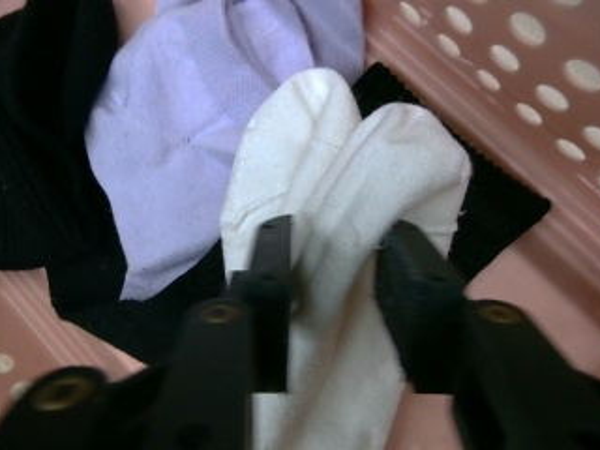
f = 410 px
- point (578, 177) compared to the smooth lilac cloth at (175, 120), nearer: point (578, 177)
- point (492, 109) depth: 125mm
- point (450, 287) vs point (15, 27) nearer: point (450, 287)
